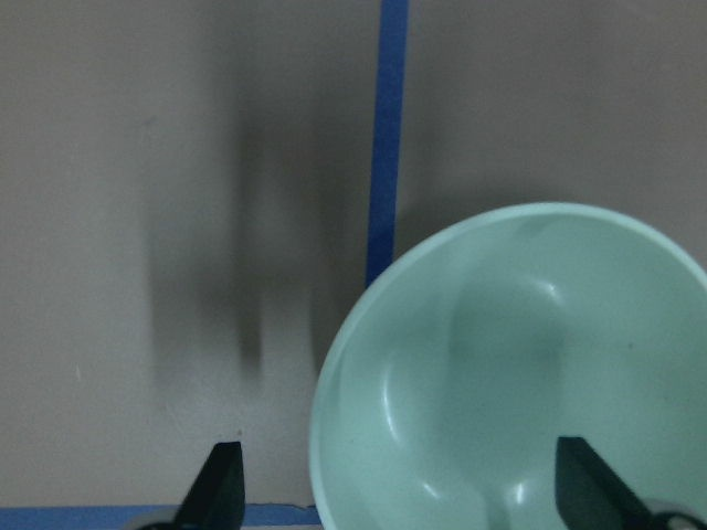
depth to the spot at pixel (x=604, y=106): 20cm.
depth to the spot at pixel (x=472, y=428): 20cm.
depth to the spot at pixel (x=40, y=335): 18cm.
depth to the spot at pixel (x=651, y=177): 20cm.
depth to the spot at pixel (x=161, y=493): 20cm.
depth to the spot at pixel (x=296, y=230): 19cm.
